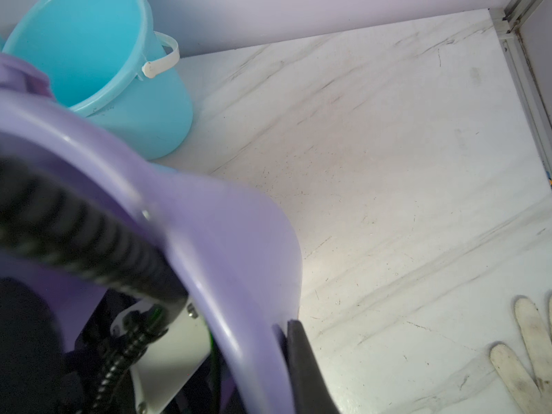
What distance is pixel <334, 41> from the camera at?
[1] 22.0 centimeters [2] 95.1 centimeters [3] 45.8 centimeters [4] 197.5 centimeters
Answer:
[3] 45.8 centimeters
Which is the more distant of pixel <341, 401> and pixel <367, 75>?
[1] pixel <341, 401> [2] pixel <367, 75>
Answer:
[2] pixel <367, 75>
Along the viewing direction, how far away is pixel <30, 37>?
[1] 17.7 centimeters [2] 33.1 centimeters
Answer:
[2] 33.1 centimeters
i need the depth for pixel <538, 183>
[1] 66.0 centimeters [2] 124.9 centimeters [3] 18.4 centimeters [4] 34.9 centimeters
Answer:
[4] 34.9 centimeters
So how far away from us is pixel <445, 253> in this picture?
[1] 71.9 centimeters [2] 34.6 centimeters [3] 8.0 centimeters [4] 16.6 centimeters
Answer:
[2] 34.6 centimeters
How far is pixel <367, 75> to pixel <445, 253>?
[1] 20.2 centimeters [2] 12.9 centimeters [3] 31.7 centimeters
Answer:
[3] 31.7 centimeters
